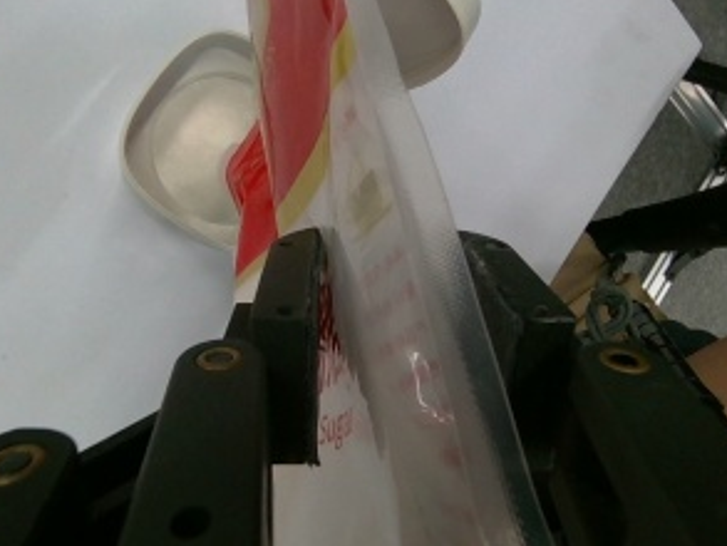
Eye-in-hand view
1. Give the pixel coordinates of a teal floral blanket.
No teal floral blanket in view
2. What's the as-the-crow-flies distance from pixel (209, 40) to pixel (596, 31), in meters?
0.307 meters
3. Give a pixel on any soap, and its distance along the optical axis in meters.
Soap not found
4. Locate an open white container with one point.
(184, 145)
